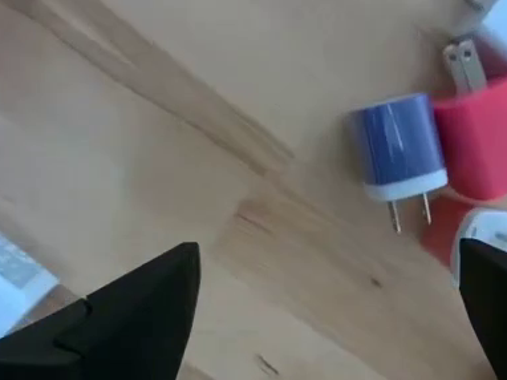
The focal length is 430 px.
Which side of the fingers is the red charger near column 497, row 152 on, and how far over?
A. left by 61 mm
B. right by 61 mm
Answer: B
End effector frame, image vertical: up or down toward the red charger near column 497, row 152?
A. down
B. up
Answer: B
